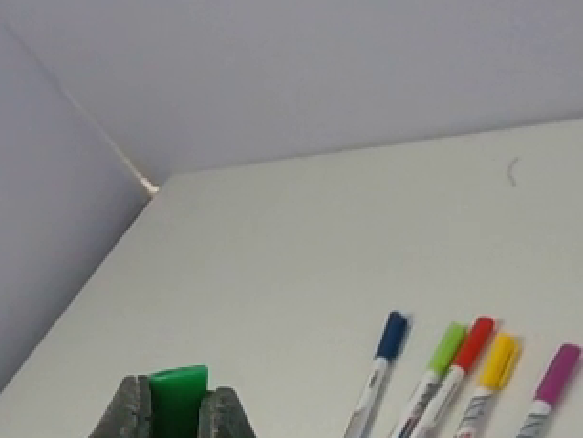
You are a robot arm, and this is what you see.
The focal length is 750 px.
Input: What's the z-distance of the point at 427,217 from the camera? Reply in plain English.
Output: Maybe 63 centimetres.
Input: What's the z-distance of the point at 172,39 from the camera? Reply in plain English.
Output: Maybe 77 centimetres.
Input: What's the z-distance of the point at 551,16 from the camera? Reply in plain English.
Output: Maybe 57 centimetres.
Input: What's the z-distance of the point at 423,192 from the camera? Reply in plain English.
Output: Maybe 66 centimetres.
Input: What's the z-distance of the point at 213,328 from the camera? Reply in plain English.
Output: Maybe 67 centimetres.
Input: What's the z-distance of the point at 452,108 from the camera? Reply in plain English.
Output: Maybe 68 centimetres.
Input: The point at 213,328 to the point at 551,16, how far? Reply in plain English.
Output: It comes to 36 centimetres.
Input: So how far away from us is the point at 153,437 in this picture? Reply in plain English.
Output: Maybe 12 centimetres.
